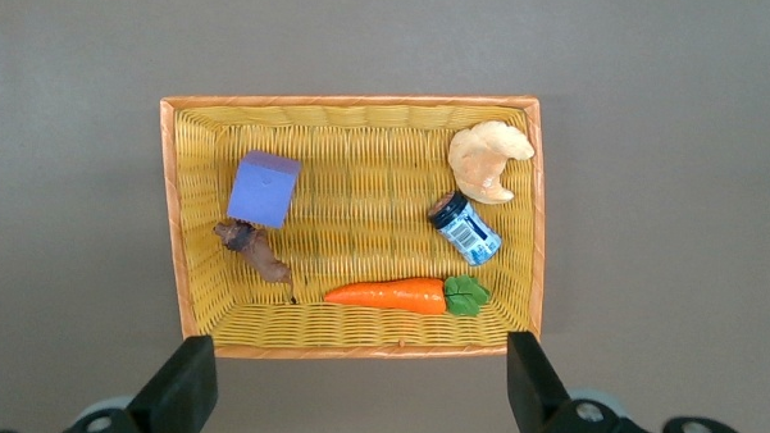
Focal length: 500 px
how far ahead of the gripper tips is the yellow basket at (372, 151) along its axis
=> 419 mm
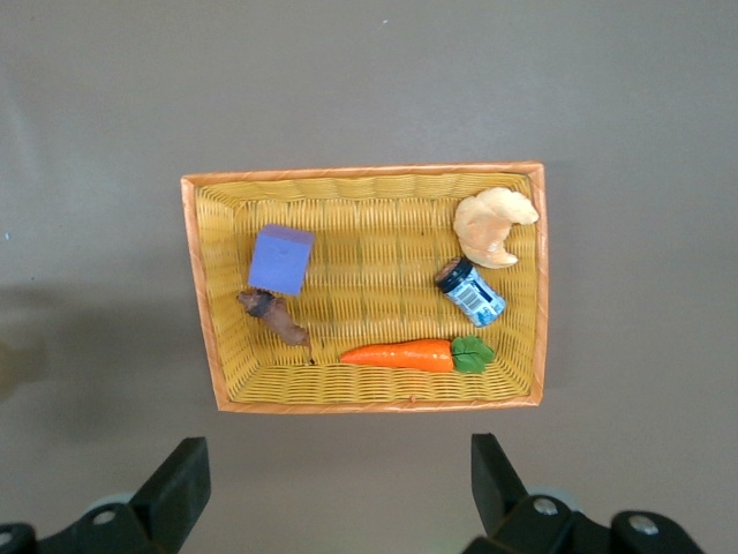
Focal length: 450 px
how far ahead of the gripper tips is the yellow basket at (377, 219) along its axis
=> 396 mm
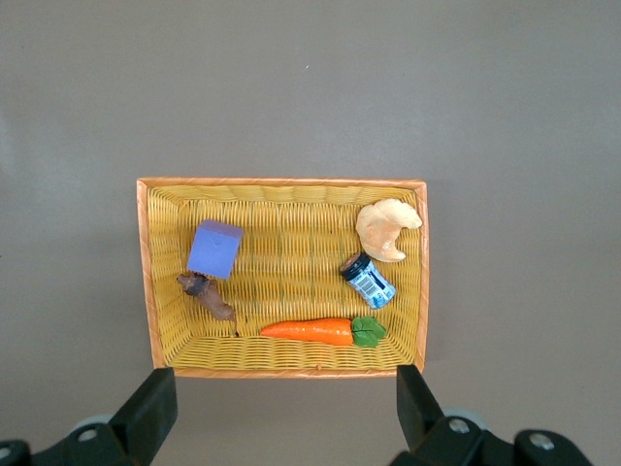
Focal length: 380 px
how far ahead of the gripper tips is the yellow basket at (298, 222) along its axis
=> 416 mm
